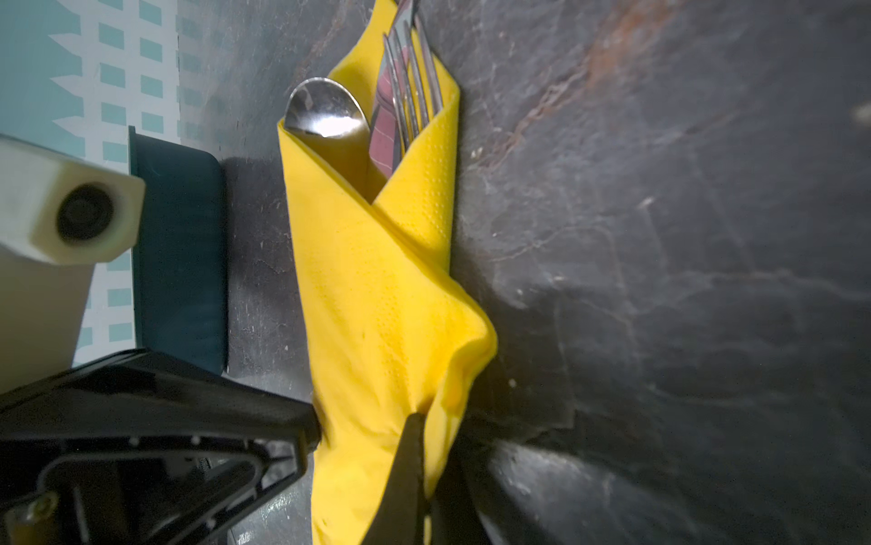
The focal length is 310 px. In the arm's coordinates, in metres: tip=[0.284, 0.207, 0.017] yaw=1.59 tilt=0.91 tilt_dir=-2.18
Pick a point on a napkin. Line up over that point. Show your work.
Napkin: at (400, 334)
Going straight down, the gripper lands at: (438, 427)
Offset right in the image ≈ -0.003 m
Offset up in the image ≈ 0.029 m
Image right, in the arm's axes = (cos(yaw), sin(yaw)) = (cos(1.59), sin(1.59)) = (-0.019, 1.000)
Image up, in the arm's axes = (-sin(yaw), cos(yaw)) = (-1.000, -0.019)
Move = offset right × image right + offset up × image up = -0.003 × (-0.019, 1.000) + 0.029 × (-1.000, -0.019) = (-0.029, -0.004) m
Goal = tip + move = (0.284, 0.207) + (-0.029, -0.004) = (0.255, 0.203) m
Distance to move = √((-0.029)² + (-0.004)²) = 0.029 m
Lined up before moving (within 0.02 m)? 0.029 ≥ 0.02, so no
